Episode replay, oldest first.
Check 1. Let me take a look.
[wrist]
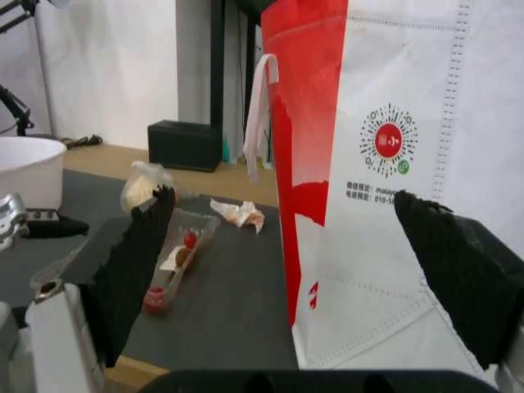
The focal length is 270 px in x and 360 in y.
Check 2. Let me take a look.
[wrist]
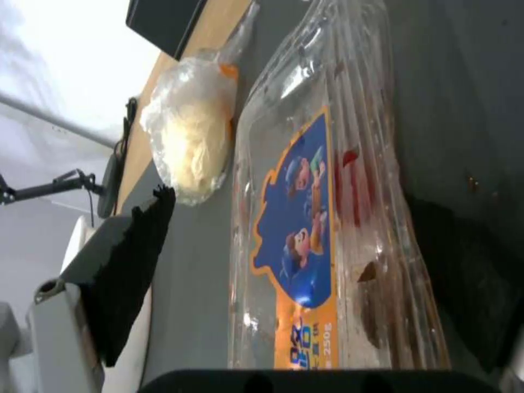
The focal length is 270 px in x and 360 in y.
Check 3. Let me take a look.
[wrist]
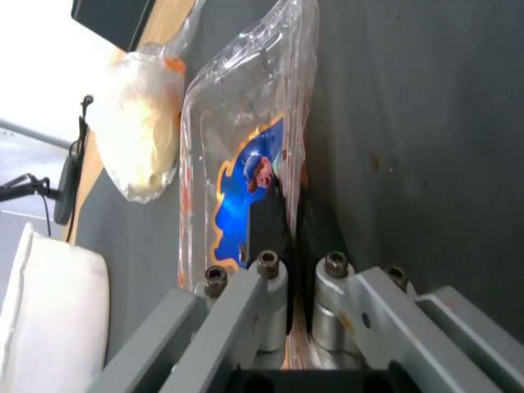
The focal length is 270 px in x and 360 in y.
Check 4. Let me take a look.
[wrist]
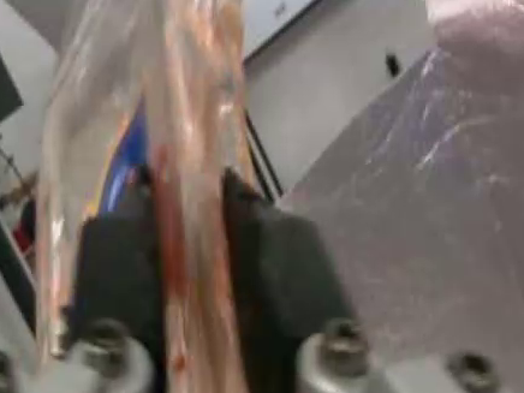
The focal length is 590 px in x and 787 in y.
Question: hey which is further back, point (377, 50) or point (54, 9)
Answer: point (377, 50)

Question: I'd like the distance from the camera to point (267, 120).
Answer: approx. 311.0 cm

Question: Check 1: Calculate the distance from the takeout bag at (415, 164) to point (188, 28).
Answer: approx. 92.4 cm

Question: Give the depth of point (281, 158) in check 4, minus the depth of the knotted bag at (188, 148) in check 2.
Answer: 288.4 cm

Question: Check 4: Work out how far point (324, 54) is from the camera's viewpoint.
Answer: approx. 312.3 cm

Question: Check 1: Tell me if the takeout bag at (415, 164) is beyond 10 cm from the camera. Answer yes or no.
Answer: yes

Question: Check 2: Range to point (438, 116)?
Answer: approx. 12.2 cm

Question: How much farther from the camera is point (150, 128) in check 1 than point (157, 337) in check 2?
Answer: 48.8 cm

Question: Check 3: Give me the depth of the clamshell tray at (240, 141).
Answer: approx. 15.1 cm

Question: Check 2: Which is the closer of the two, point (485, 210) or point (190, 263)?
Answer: point (485, 210)

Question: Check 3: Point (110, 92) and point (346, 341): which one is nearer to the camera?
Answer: point (346, 341)

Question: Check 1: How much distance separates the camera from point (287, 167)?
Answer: approx. 28.9 cm

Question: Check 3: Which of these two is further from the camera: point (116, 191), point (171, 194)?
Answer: point (116, 191)

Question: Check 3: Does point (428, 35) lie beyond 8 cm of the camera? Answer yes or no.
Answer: yes

